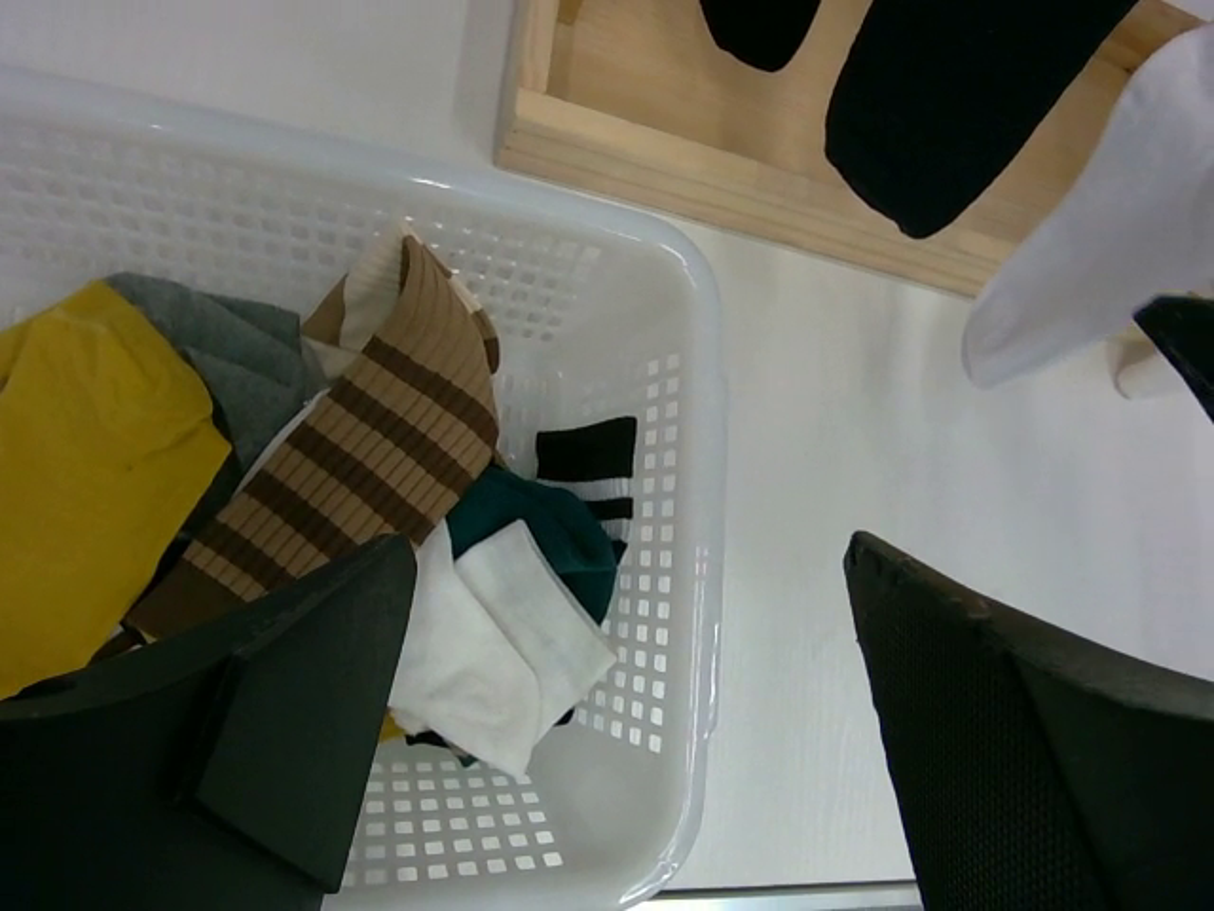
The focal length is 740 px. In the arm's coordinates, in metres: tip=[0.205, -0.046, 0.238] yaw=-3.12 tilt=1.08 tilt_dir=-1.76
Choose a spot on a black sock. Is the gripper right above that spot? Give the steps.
Black sock: pixel (765, 33)
Going straight down, the gripper lands at: (477, 568)
Gap right in the image ≈ 0.129 m
Gap up in the image ≈ 0.264 m
Image right, in the arm's axes = (cos(yaw), sin(yaw)) = (cos(-3.12), sin(-3.12)) = (-1.000, -0.022)
Image up, in the arm's axes = (-sin(yaw), cos(yaw)) = (0.022, -1.000)
Move = gap right · image right + gap up · image up = 0.129 · (-1.000, -0.022) + 0.264 · (0.022, -1.000) = (-0.123, -0.267) m
New position = tip + move = (0.205, -0.046) + (-0.123, -0.267) = (0.082, -0.313) m
Distance to move = √((-0.123)² + (-0.267)²) = 0.294 m
Lined up (within 0.02 m)? 0.294 ≥ 0.02, so no
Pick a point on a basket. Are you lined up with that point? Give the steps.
Basket: pixel (220, 204)
Going straight down, the gripper lands at: (477, 568)
Gap right in the image ≈ -0.105 m
Gap up in the image ≈ 0.133 m
Image right, in the arm's axes = (cos(yaw), sin(yaw)) = (cos(-3.12), sin(-3.12)) = (-1.000, -0.022)
Image up, in the arm's axes = (-sin(yaw), cos(yaw)) = (0.022, -1.000)
Move = gap right · image right + gap up · image up = -0.105 · (-1.000, -0.022) + 0.133 · (0.022, -1.000) = (0.108, -0.131) m
New position = tip + move = (0.205, -0.046) + (0.108, -0.131) = (0.313, -0.177) m
Distance to move = √(0.108² + (-0.131)²) = 0.170 m
Lined up (within 0.02 m)? 0.170 ≥ 0.02, so no
